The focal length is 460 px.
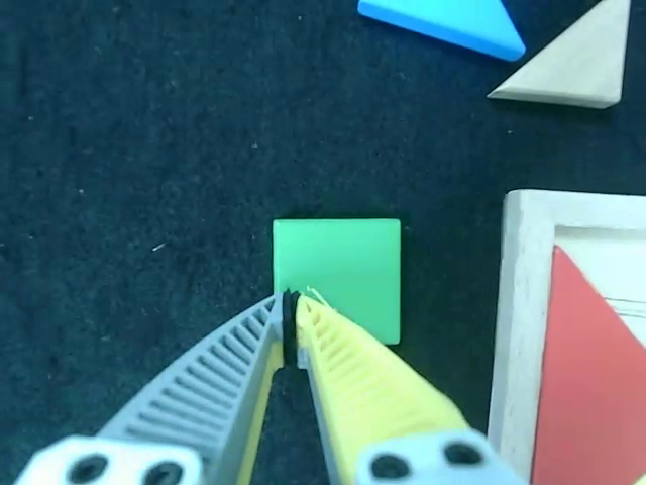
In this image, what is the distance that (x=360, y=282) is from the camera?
125mm

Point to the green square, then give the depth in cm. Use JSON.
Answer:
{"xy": [338, 272], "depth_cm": 12.5}

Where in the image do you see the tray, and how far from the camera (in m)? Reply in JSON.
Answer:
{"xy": [520, 302], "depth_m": 0.129}

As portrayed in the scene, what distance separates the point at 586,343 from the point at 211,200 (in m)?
0.113

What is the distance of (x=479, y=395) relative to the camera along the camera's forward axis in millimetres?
135

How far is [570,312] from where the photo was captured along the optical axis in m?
0.130

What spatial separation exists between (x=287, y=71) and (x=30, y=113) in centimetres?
7.2

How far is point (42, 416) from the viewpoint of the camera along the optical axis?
0.434 ft

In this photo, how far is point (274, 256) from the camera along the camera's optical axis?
0.431 feet

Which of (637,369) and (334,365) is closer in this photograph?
(334,365)

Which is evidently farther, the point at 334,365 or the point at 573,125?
the point at 573,125

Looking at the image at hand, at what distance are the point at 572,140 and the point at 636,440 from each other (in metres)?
0.087

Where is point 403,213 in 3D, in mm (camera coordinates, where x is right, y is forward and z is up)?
(26, 132, 7)

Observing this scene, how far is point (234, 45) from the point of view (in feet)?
0.421

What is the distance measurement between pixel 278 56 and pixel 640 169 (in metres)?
0.109

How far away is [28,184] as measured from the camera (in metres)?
0.129

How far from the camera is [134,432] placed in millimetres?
78

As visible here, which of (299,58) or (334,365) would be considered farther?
(299,58)

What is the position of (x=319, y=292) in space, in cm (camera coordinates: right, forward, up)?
(0.2, 12.6, -1.5)
